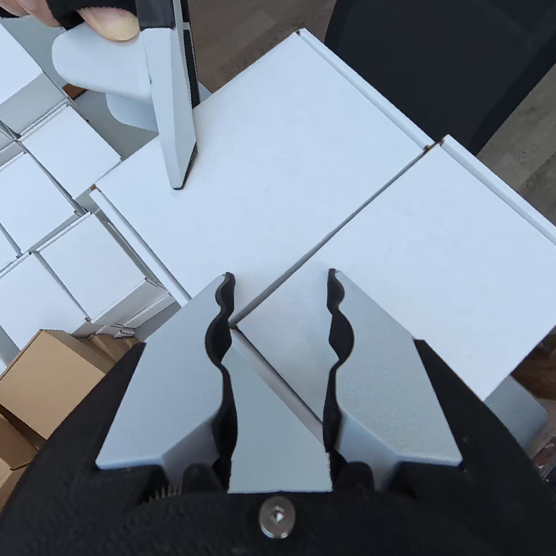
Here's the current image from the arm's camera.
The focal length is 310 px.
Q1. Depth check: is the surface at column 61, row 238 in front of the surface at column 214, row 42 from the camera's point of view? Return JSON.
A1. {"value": true}

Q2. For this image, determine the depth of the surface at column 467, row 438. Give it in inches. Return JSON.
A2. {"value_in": 2.5}

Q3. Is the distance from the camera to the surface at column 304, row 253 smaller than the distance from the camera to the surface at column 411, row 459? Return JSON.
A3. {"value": false}

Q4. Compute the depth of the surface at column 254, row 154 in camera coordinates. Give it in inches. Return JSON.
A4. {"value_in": 6.8}

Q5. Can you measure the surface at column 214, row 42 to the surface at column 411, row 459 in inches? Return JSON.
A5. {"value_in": 83.9}

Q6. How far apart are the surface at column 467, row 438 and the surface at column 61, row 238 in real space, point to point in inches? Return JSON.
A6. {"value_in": 23.7}

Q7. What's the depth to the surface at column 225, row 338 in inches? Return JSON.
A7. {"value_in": 4.2}

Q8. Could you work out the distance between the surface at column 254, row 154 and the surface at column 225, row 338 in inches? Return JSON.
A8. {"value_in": 4.3}

